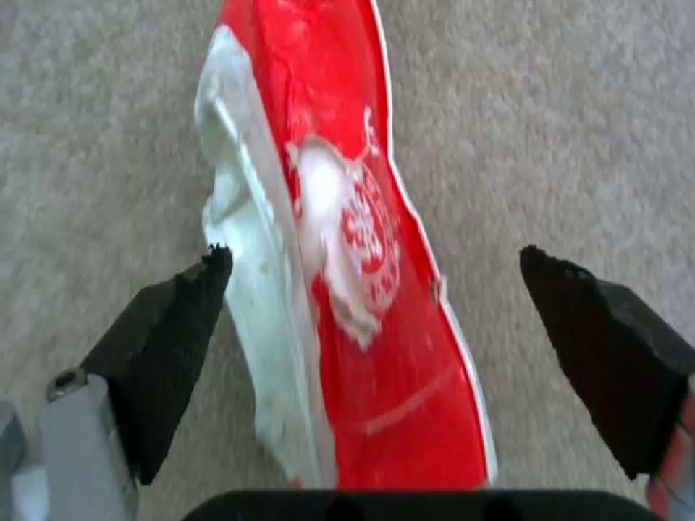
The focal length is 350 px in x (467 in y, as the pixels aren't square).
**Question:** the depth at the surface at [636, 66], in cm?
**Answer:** 19.4 cm

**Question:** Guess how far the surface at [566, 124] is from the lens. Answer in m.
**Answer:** 0.183 m

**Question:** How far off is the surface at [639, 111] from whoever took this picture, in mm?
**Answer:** 192 mm

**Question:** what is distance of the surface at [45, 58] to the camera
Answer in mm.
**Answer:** 142 mm

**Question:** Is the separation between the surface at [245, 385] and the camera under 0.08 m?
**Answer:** No

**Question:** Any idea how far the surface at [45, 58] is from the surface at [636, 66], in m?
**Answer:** 0.289 m

